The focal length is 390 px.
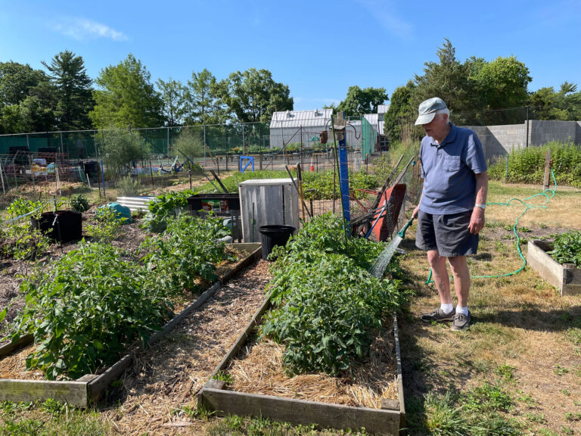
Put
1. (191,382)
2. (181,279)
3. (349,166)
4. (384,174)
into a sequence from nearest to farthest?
(191,382), (181,279), (384,174), (349,166)

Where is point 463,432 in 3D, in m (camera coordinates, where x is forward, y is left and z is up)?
(2.08, -0.93, -1.15)

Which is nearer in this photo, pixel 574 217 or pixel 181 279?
pixel 181 279

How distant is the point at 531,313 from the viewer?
3.56 meters

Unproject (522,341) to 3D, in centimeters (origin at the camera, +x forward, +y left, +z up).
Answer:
(308, -184, -98)

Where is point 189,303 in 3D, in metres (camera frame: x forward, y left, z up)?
(3.84, 1.00, -0.85)

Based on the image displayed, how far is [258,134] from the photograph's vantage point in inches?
1030

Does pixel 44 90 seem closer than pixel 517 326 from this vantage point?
No

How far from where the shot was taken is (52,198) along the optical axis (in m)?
11.7

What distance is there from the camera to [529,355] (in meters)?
2.88

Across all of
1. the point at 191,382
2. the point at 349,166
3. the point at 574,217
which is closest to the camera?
the point at 191,382

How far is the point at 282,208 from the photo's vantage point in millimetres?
5785

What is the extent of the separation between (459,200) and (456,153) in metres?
0.38

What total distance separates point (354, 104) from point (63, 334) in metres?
81.1

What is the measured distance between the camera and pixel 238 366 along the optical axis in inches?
105

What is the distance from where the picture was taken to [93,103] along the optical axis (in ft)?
145

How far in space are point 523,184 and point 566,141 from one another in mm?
4529

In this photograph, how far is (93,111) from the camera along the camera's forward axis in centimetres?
3988

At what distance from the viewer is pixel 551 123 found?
15.3m

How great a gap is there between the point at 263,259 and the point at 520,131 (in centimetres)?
1444

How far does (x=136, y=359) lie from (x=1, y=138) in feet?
104

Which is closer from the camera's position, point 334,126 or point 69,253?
point 69,253

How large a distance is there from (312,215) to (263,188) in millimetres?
847
